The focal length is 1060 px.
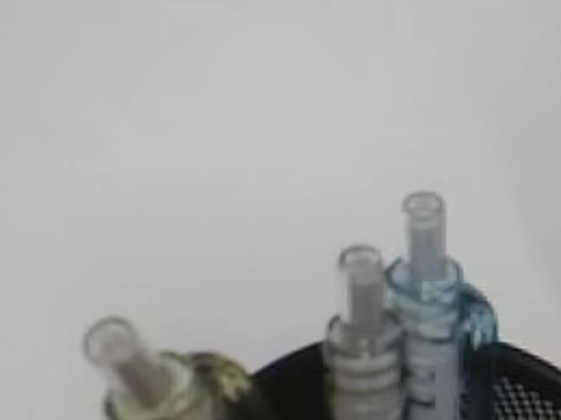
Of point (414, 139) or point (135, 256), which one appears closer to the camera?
point (135, 256)

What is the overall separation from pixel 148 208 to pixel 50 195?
0.02m

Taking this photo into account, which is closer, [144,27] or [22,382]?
[22,382]

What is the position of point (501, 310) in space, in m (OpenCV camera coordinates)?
(0.057, 0.026, 0.269)

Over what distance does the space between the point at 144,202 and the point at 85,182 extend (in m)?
0.01

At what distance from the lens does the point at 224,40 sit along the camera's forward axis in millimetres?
297

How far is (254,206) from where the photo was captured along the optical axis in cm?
27.4

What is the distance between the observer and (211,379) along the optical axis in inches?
5.38

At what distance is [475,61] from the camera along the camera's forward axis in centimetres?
30.5

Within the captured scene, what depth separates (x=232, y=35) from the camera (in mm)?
298

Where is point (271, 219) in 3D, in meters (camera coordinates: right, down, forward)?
(-0.002, 0.002, 0.273)

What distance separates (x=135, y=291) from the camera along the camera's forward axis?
25.9 centimetres

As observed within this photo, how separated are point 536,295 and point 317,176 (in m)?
0.07

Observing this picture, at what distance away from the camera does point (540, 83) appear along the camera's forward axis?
30.4cm

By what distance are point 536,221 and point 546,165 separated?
0.74 inches

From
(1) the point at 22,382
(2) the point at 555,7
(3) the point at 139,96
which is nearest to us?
(1) the point at 22,382

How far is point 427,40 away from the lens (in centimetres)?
30.6

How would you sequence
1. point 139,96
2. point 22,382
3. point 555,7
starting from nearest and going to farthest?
point 22,382, point 139,96, point 555,7

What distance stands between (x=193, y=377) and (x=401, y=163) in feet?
0.54

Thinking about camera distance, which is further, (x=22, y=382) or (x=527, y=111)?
(x=527, y=111)

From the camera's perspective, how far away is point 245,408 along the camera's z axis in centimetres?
14.3

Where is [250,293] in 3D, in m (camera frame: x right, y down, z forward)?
(-0.007, 0.020, 0.262)

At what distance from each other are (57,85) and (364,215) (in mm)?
85
